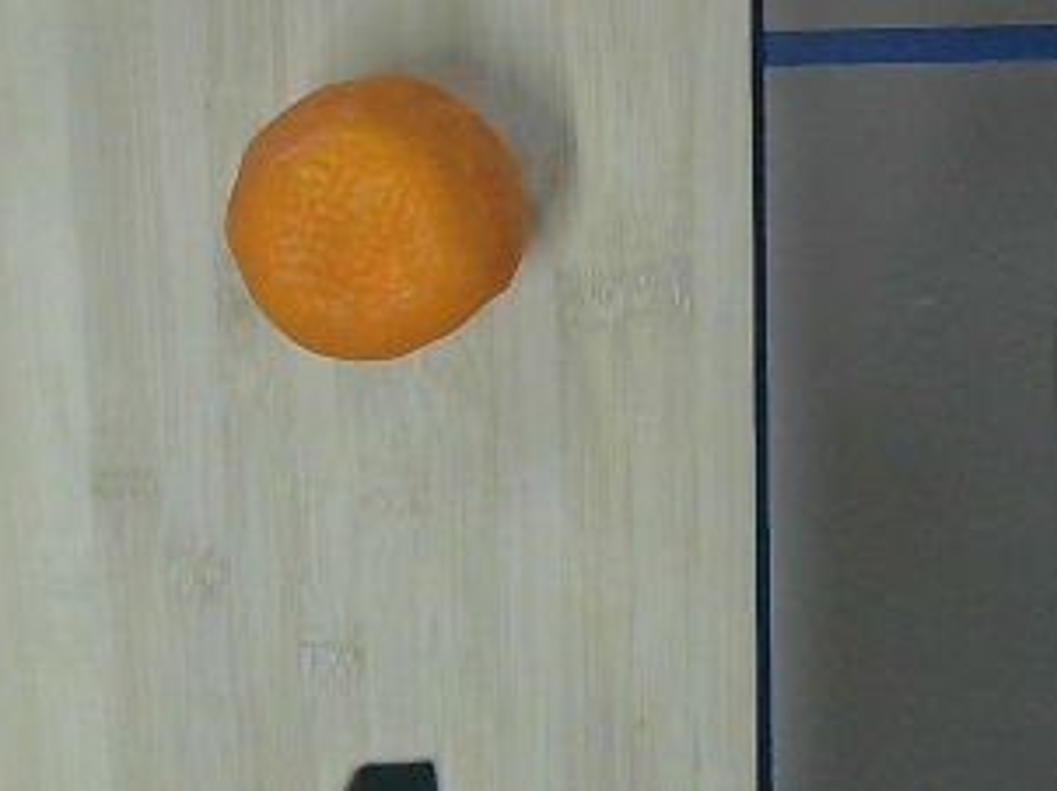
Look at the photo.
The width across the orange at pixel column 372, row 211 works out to 2.9 inches.
